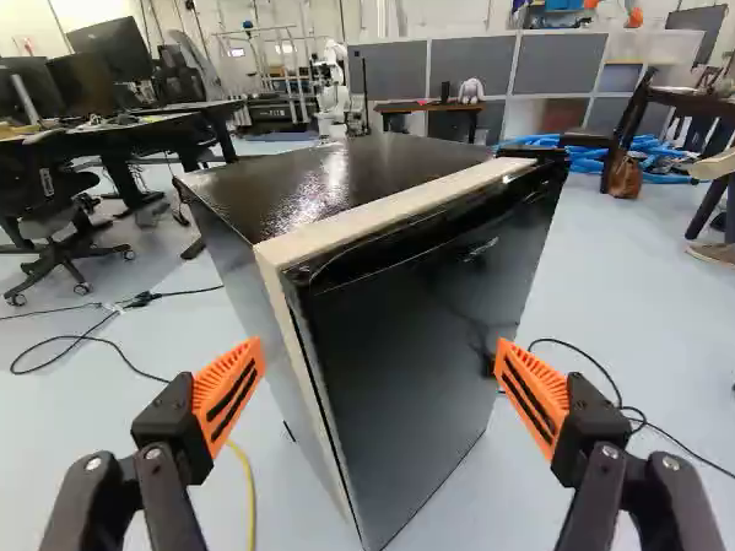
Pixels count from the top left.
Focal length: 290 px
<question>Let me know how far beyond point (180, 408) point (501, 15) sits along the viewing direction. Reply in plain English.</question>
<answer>How much farther point (501, 15) is than point (180, 408) from the camera: 6.562 metres.</answer>
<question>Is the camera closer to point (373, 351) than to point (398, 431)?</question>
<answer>Yes</answer>
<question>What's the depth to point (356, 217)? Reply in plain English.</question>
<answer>The camera is separated from point (356, 217) by 0.301 metres.</answer>
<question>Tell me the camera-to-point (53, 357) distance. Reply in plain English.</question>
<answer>Point (53, 357) appears at a camera distance of 1.276 metres.</answer>
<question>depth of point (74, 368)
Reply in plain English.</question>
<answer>Point (74, 368) has a depth from the camera of 1.212 metres.</answer>
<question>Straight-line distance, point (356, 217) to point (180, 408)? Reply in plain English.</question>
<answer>Between point (356, 217) and point (180, 408), the distance is 0.222 metres.</answer>
